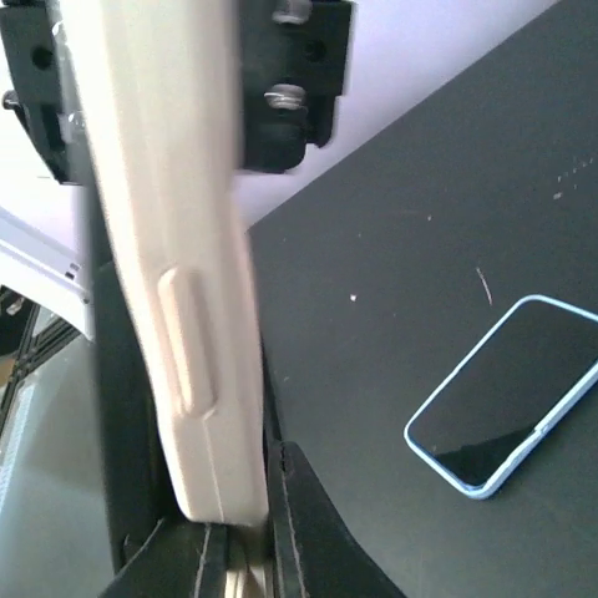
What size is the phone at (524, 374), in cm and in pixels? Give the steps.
Actual size ~ 15.5 cm
Opposite edges: (436, 472), (584, 310)
Size in the image = sqrt((584 - 436)**2 + (472 - 310)**2) = 219 px
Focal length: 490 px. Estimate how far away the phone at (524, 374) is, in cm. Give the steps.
Distance from the camera = focal length * actual size / size in the image = 490 * 15.5 / 219 = 34.7 cm
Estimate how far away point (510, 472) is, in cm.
31.7
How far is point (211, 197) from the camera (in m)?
0.05
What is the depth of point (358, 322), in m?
0.49
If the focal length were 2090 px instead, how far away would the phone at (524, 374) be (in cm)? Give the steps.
Distance from the camera = focal length * actual size / size in the image = 2090 * 15.5 / 219 = 147.9 cm
